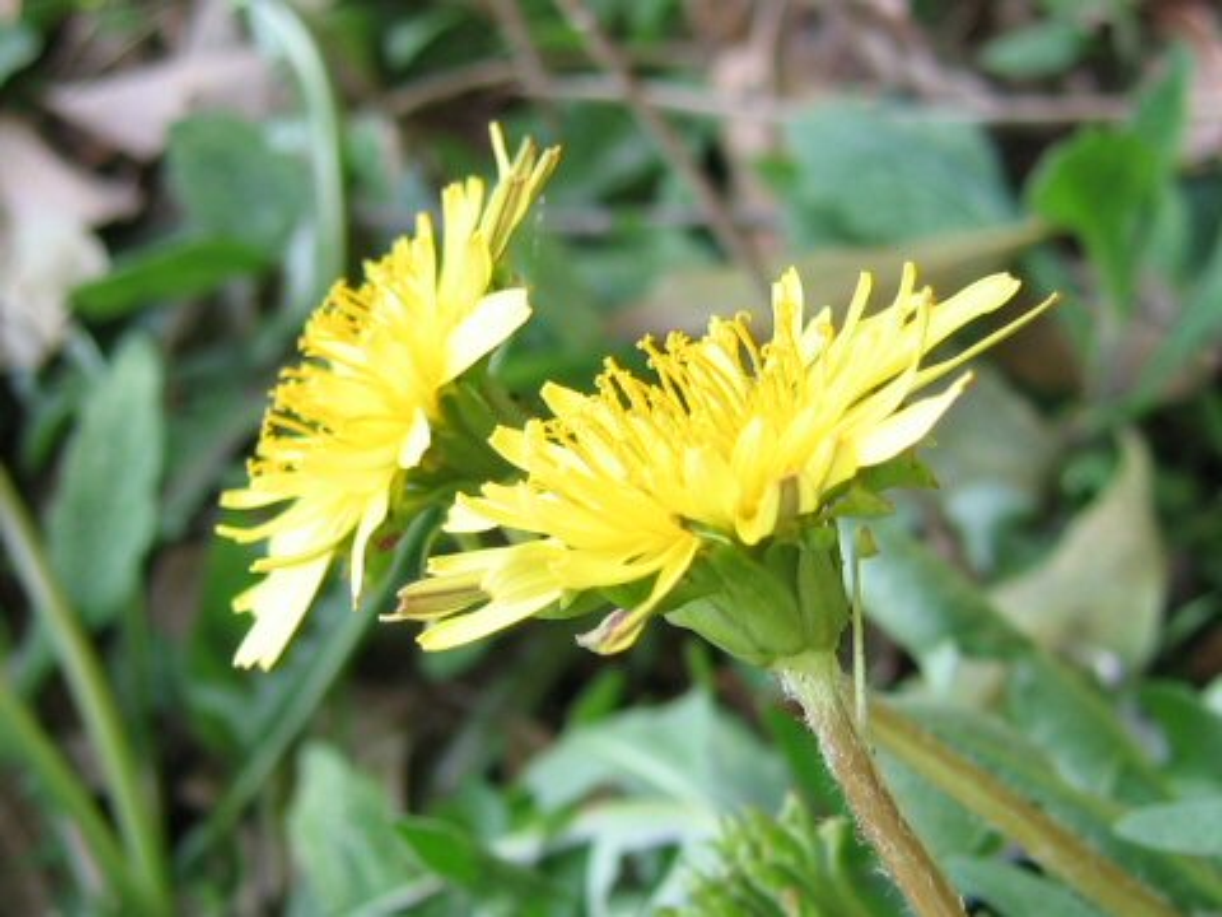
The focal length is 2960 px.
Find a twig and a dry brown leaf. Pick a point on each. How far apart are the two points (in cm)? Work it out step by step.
Twig: pixel (749, 105), depth ~ 27.4 cm
Dry brown leaf: pixel (164, 98), depth ~ 29.1 cm
Offset in the image plane ~ 5.7 cm
Depth offset = 29.1 - 27.4 = 1.7 cm
Total distance = sqrt(offset in the image plane**2 + depth offset**2) = sqrt(5.7**2 + 1.7**2) = 5.9 cm
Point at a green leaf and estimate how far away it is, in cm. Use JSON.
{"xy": [110, 485], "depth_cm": 25.6}
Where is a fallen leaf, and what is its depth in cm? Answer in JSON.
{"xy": [1098, 574], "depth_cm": 22.6}
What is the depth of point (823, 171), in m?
0.257
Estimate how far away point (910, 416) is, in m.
0.152
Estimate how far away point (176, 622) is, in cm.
26.9
